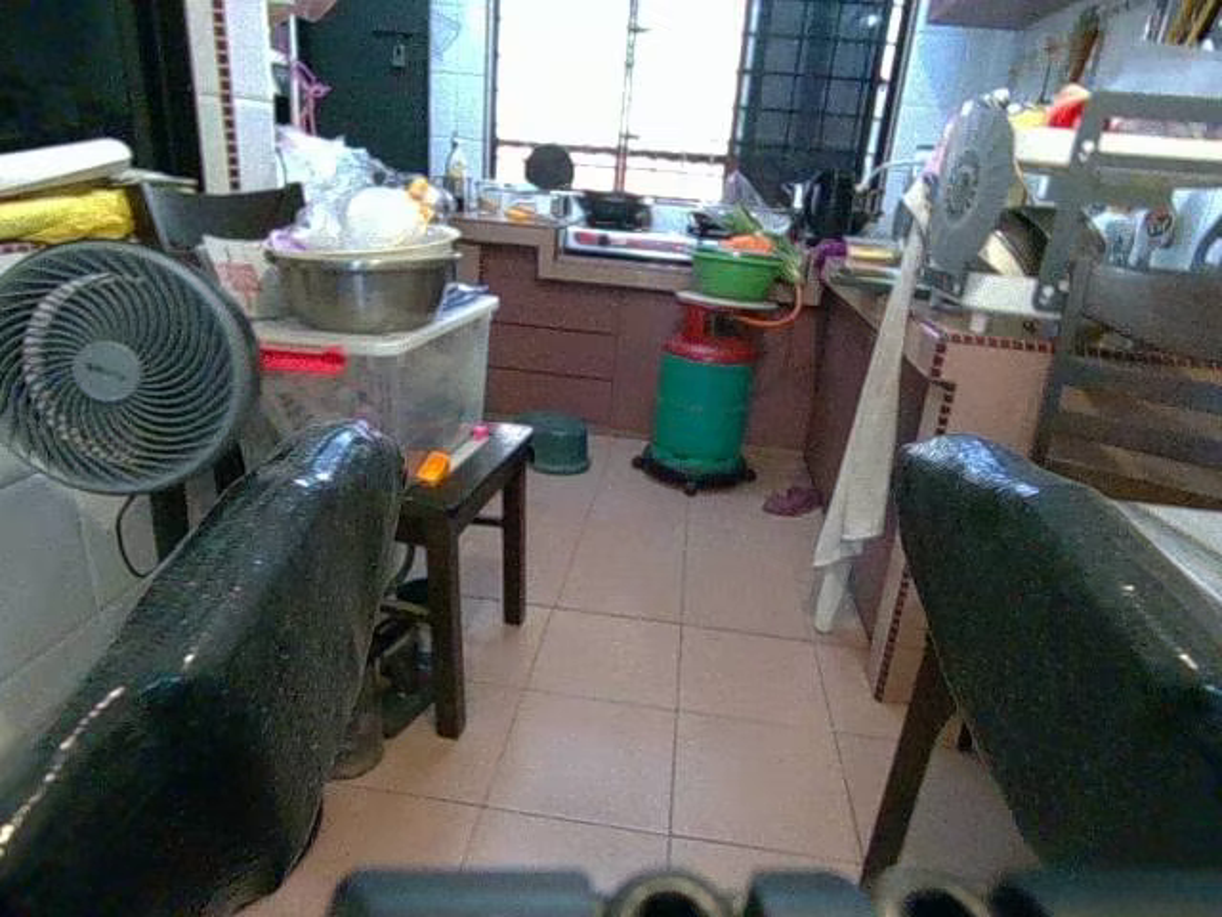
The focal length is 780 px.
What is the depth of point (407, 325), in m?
1.103
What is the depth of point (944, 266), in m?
1.237
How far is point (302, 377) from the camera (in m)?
1.044
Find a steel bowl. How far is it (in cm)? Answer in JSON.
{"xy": [337, 295], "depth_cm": 105.0}
